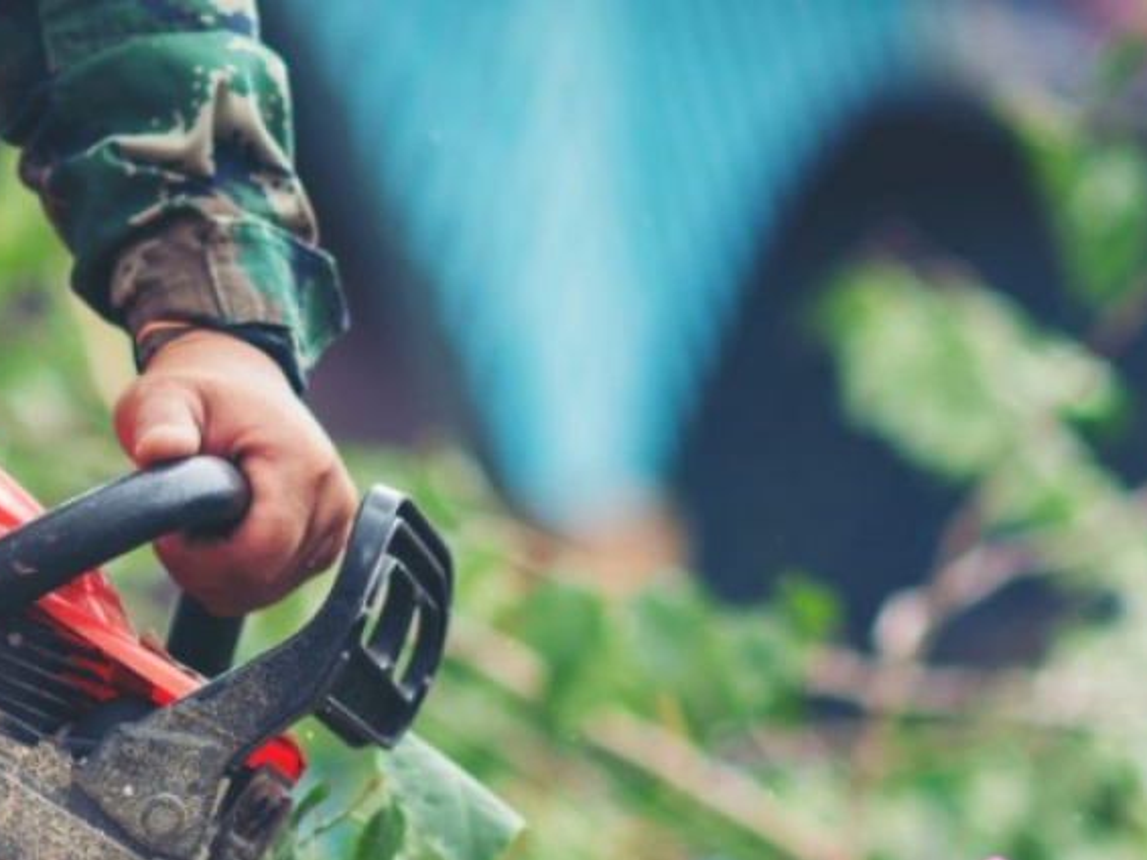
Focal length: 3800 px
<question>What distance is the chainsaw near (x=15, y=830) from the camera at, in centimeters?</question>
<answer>The z-distance from the camera to the chainsaw near (x=15, y=830) is 154.1 centimeters.</answer>
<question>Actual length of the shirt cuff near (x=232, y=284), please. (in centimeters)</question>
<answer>The span of the shirt cuff near (x=232, y=284) along its longest direction is 10.7 centimeters.</answer>
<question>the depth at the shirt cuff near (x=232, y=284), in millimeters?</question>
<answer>Seen from the camera, the shirt cuff near (x=232, y=284) lies at a depth of 1748 millimeters.</answer>
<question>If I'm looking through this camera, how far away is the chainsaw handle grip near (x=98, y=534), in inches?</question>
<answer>In camera coordinates, the chainsaw handle grip near (x=98, y=534) has a depth of 60.5 inches.</answer>
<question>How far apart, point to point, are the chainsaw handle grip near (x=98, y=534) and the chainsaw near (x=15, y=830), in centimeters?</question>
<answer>A straight line from the chainsaw handle grip near (x=98, y=534) to the chainsaw near (x=15, y=830) would be 12.5 centimeters long.</answer>
